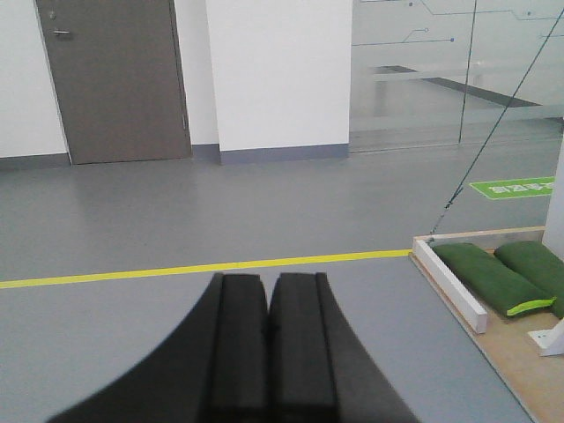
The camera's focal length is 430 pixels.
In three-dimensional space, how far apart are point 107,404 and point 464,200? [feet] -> 8.5 feet
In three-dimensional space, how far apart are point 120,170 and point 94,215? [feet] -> 2.6 feet
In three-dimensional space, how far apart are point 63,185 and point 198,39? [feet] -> 4.5 feet
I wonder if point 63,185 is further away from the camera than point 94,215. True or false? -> true
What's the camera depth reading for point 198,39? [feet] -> 10.1 feet
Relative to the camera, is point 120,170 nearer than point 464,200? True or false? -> false
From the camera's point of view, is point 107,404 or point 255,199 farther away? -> point 255,199
